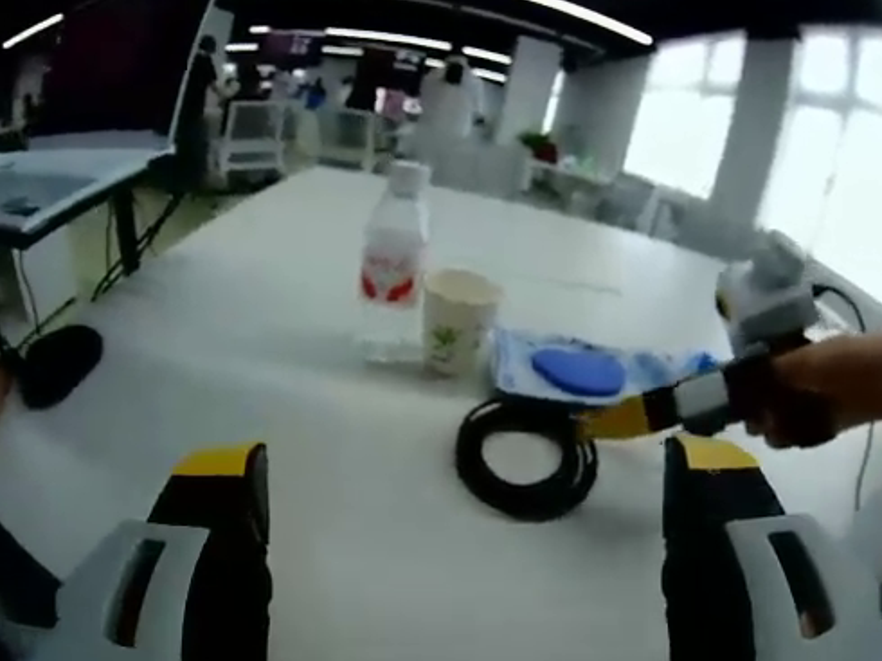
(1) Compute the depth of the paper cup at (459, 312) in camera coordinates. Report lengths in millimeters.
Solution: Approximately 316 mm
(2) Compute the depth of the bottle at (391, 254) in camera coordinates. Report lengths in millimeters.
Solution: Approximately 302 mm
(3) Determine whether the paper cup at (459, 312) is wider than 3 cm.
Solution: Yes
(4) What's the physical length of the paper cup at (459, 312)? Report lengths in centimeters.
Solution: Approximately 9.8 cm
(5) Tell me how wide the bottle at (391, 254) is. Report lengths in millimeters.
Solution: Approximately 50 mm
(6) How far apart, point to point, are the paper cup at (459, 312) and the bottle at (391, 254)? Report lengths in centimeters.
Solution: Approximately 7.3 cm
